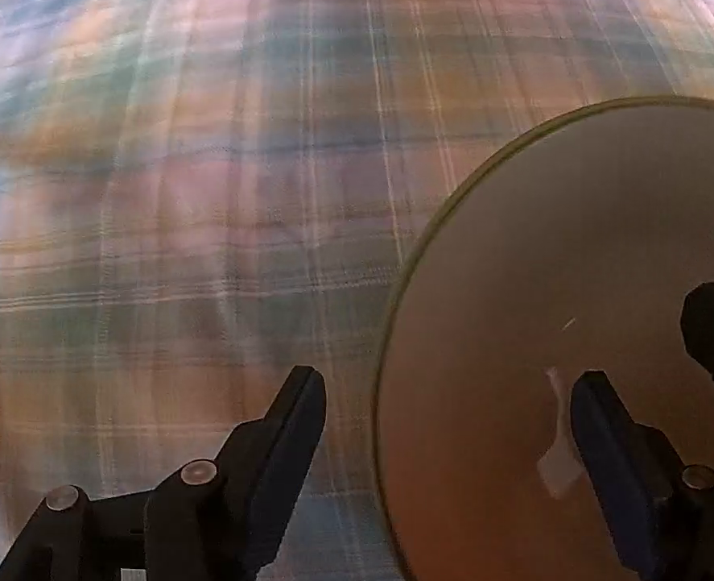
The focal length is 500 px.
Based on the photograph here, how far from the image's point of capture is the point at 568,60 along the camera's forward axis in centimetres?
21.6

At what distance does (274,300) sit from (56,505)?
11.3 cm

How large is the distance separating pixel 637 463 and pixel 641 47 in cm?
25.2

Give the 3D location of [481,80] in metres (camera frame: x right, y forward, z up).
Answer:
(0.056, 0.210, 0.097)

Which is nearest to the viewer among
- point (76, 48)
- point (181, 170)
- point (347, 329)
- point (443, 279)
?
point (443, 279)

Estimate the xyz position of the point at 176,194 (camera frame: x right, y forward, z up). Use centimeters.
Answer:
(-7.5, 19.1, 3.7)

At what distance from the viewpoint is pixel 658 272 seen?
4.18 inches

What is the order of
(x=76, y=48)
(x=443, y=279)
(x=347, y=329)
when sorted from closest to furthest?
(x=443, y=279), (x=347, y=329), (x=76, y=48)

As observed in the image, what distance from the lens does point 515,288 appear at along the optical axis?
0.103m

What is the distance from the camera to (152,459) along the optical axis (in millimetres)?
159

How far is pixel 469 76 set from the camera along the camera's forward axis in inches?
8.31

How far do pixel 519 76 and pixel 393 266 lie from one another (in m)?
0.116

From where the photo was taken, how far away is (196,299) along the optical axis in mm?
177

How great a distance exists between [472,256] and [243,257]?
109 millimetres

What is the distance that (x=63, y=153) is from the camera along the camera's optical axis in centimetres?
19.9

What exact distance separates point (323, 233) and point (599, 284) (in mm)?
106

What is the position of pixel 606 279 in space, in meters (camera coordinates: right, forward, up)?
(0.060, 0.109, 0.002)

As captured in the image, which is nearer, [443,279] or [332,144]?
[443,279]

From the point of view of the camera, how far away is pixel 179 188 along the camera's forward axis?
19.2 centimetres

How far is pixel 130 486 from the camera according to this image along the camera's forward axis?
15.5 cm

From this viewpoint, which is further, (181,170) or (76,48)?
(76,48)

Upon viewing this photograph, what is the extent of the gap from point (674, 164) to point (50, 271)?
221mm

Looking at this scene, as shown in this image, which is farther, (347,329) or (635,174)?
(347,329)
